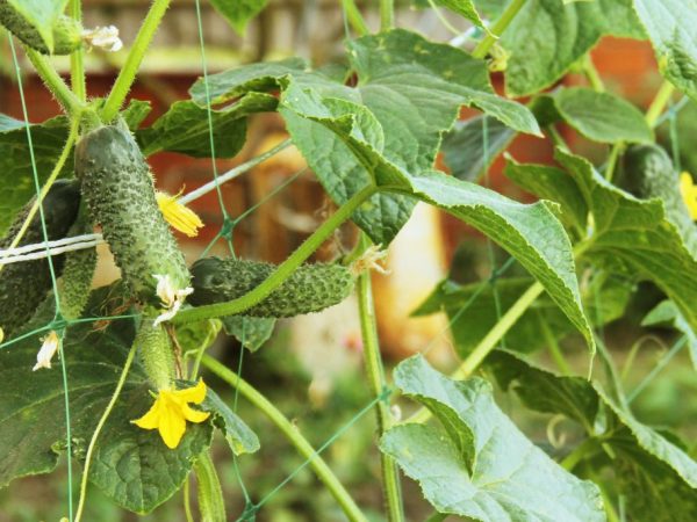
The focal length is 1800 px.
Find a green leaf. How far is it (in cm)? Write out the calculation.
Location: (389, 103)
Edge pixels: (198, 100), (525, 110)
Size in the image = sqrt((525 - 198)**2 + (110 - 100)**2) = 327 px
Physical size ~ 18.3 cm
Distance from the camera = focal length * physical size / size in the image = 1800 * 18.3 / 327 = 100.7 cm
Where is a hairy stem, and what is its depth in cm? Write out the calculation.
Location: (281, 269)
Edge pixels: (174, 323), (374, 193)
Size in the image = sqrt((374 - 174)**2 + (323 - 193)**2) = 239 px
Physical size ~ 12.1 cm
Distance from the camera = focal length * physical size / size in the image = 1800 * 12.1 / 239 = 91.1 cm
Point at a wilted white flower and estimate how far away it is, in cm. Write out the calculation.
Location: (170, 297)
Edge pixels: (167, 320), (169, 275)
Size in the image = sqrt((169 - 167)**2 + (320 - 275)**2) = 45 px
Physical size ~ 2.2 cm
Distance from the camera = focal length * physical size / size in the image = 1800 * 2.2 / 45 = 88.0 cm
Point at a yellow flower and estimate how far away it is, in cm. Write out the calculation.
Location: (174, 413)
Edge pixels: (143, 428), (205, 389)
Size in the image = sqrt((205 - 143)**2 + (428 - 389)**2) = 73 px
Physical size ~ 3.7 cm
Distance from the camera = focal length * physical size / size in the image = 1800 * 3.7 / 73 = 91.2 cm
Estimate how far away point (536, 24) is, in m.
1.23
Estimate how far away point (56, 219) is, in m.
0.92
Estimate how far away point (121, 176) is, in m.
0.87
